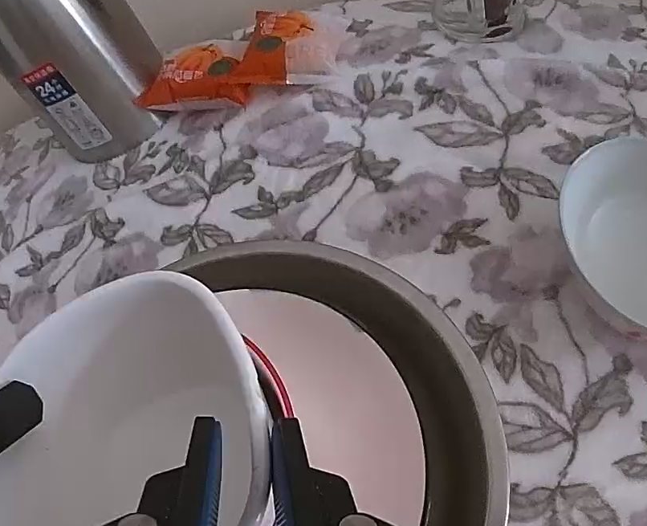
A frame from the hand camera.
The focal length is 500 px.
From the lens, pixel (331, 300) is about 21.7 centimeters away.
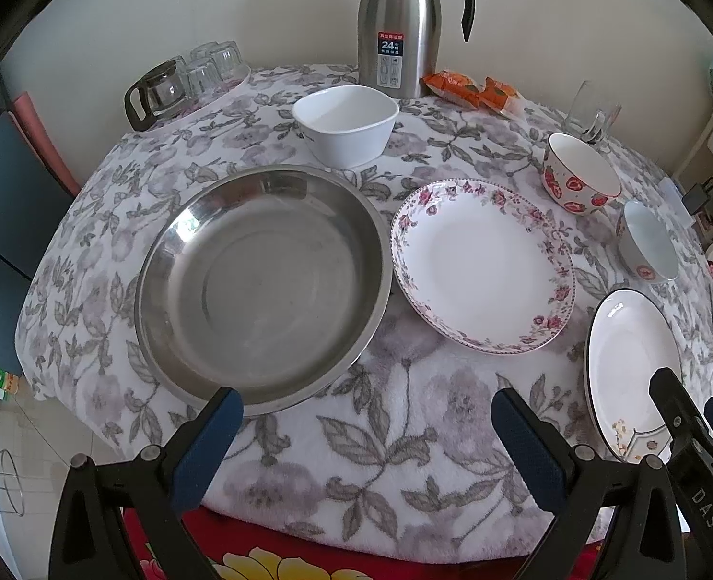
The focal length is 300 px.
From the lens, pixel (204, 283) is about 25.8 centimeters away.
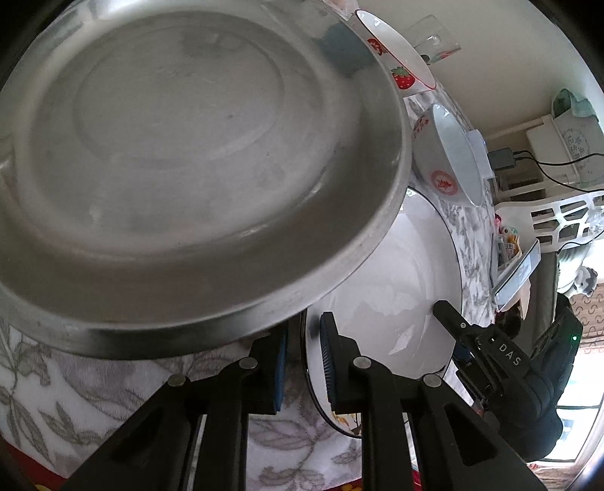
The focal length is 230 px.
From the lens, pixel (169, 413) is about 4.9 centimeters away.
